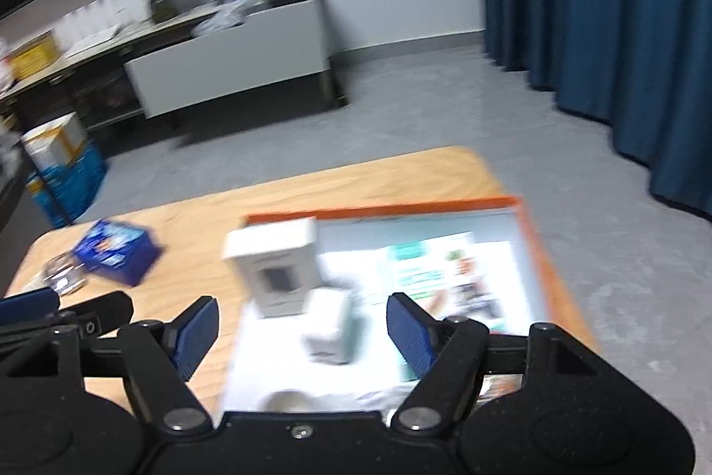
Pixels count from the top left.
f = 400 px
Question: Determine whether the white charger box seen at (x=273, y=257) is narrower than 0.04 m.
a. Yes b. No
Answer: b

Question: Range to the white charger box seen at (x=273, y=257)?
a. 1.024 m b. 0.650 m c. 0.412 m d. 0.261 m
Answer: d

